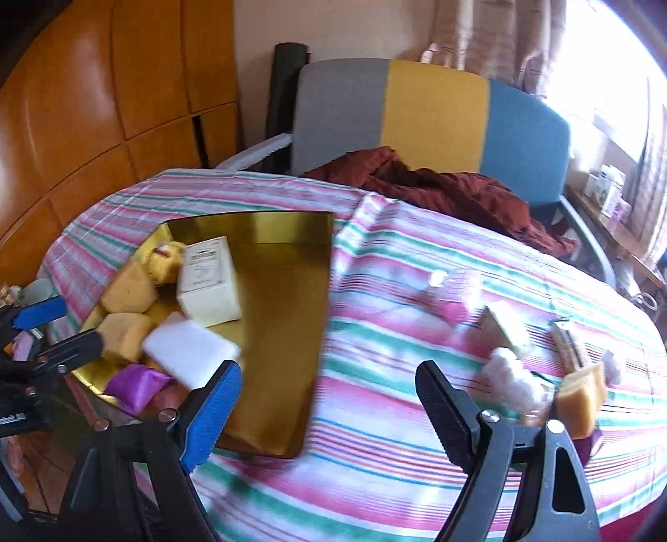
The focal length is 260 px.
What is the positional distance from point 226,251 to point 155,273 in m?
0.105

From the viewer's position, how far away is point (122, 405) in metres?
0.150

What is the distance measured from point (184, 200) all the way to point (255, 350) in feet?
1.494

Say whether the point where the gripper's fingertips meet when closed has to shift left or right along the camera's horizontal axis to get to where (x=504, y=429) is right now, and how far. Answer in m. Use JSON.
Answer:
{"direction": "right", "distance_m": 0.055}

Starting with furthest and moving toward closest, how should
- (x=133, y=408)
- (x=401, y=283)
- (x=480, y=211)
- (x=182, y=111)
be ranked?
(x=182, y=111)
(x=480, y=211)
(x=401, y=283)
(x=133, y=408)

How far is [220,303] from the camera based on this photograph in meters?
0.242

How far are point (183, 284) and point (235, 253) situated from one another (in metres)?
0.127

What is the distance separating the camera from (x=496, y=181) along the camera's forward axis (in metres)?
0.509

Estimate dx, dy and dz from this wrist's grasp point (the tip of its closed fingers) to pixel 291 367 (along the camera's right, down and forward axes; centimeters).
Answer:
(-3.5, 3.4, 10.1)

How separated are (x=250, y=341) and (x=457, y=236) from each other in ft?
1.162

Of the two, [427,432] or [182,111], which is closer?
[427,432]

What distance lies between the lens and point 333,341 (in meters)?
0.247

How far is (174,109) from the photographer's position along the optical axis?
78.6cm

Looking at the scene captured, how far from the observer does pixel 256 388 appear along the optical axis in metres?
0.215

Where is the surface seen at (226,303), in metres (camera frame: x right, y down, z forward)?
(-0.102, 0.013, 0.245)

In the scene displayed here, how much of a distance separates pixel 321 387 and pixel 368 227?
0.276 metres

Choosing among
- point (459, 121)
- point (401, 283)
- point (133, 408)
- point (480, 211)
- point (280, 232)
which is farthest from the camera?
point (459, 121)

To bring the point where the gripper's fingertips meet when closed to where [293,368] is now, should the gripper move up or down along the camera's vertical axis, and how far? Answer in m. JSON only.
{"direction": "down", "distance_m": 0.035}

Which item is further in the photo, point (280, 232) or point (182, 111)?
point (182, 111)

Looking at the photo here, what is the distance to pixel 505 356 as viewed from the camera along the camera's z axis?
0.649 ft

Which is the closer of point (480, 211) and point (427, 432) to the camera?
point (427, 432)

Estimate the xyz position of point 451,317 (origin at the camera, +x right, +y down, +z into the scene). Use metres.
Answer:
(0.136, 0.028, 0.258)

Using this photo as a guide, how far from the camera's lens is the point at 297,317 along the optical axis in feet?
0.887

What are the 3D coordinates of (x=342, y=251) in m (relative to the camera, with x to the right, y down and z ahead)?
(0.020, -0.055, 0.350)

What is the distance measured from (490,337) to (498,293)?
0.088 m

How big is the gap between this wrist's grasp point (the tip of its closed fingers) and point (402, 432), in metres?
0.115

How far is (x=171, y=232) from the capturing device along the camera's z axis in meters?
0.349
